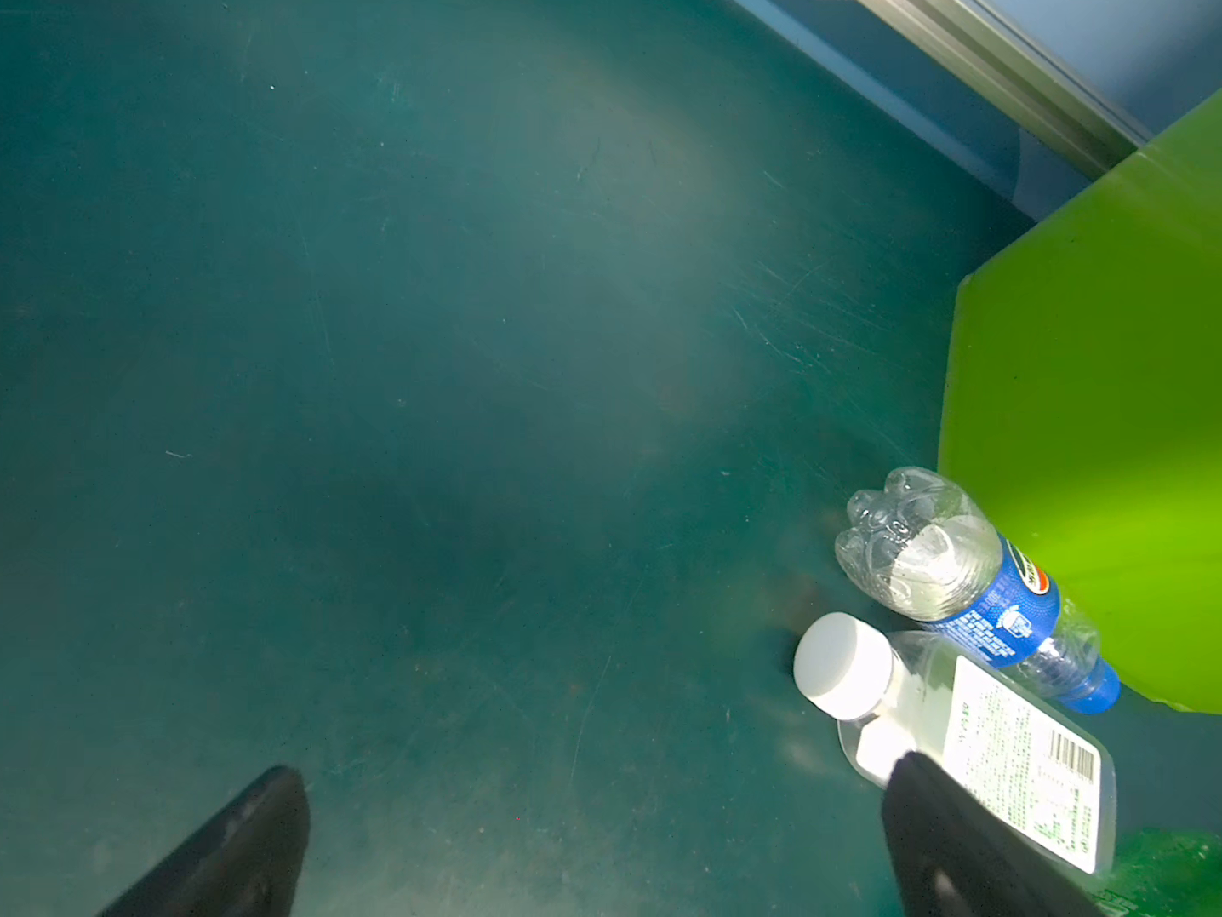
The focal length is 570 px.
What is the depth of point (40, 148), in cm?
21.6
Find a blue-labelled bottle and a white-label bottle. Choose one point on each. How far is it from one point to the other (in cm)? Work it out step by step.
Blue-labelled bottle: at (922, 549), depth ~ 25.2 cm
White-label bottle: at (910, 695), depth ~ 23.7 cm
Offset across the image ~ 5.5 cm
Depth offset = 25.2 - 23.7 = 1.5 cm
Straight-line distance = sqrt(offset across the image**2 + depth offset**2) = sqrt(5.5**2 + 1.5**2) = 5.7 cm
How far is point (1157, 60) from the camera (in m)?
0.371
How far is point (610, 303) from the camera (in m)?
0.289
